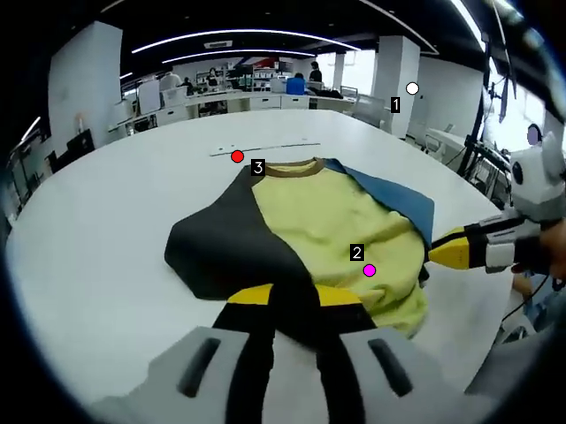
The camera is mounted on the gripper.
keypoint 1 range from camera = 3.03 m.
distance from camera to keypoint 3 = 0.40 m.
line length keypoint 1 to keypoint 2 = 4.97 m.
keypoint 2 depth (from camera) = 0.16 m.
